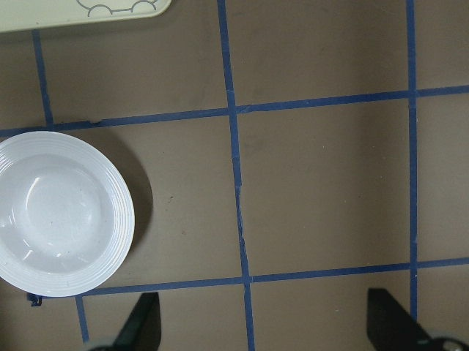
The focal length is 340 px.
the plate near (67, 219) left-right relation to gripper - Left.
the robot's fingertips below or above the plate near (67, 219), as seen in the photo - Below.
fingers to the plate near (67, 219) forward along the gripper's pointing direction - 12 inches.
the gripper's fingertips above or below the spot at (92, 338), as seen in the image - Above.
